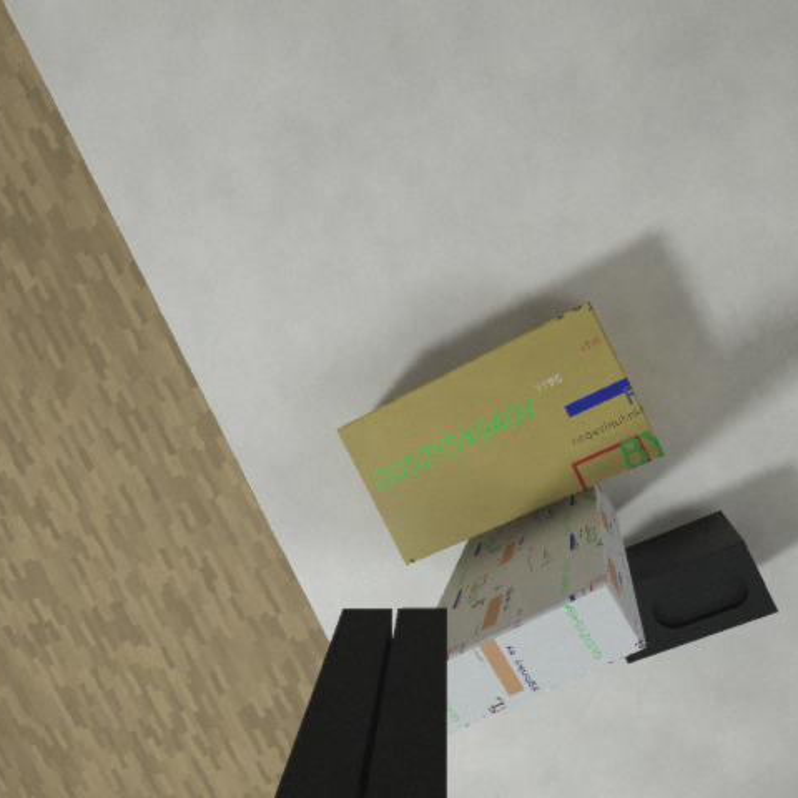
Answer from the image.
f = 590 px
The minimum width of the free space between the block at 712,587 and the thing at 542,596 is 0.6 in.
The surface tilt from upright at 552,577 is 0 degrees.
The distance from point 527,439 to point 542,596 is 2.9 in.
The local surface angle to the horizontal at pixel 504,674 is 0 degrees.
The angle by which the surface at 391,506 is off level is 0 degrees.
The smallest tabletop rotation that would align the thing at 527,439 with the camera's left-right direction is 28 degrees.
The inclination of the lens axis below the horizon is 71 degrees.
